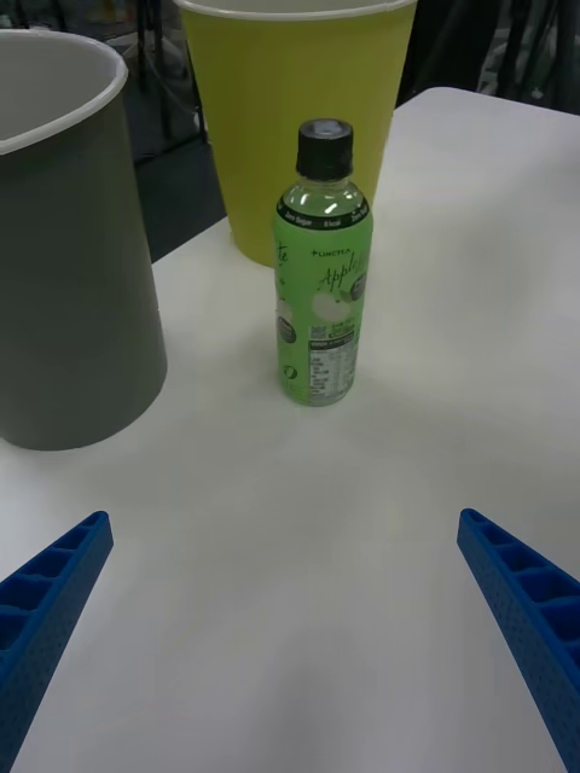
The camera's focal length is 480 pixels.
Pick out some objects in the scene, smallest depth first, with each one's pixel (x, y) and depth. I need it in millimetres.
green bottle: [323, 222]; 267 mm
gray bucket: [82, 356]; 311 mm
yellow bucket: [264, 68]; 350 mm

